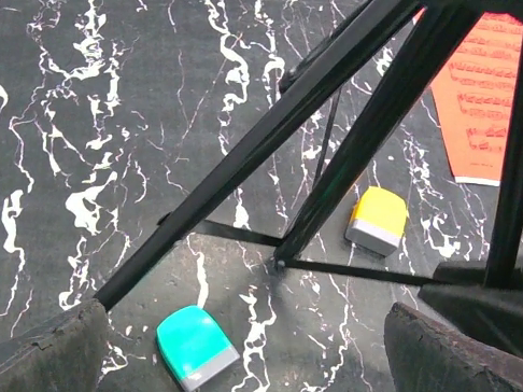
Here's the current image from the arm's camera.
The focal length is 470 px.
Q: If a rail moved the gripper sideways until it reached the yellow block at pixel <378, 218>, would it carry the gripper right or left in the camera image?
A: Right
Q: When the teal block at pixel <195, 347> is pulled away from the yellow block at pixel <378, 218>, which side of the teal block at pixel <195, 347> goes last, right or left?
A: Right
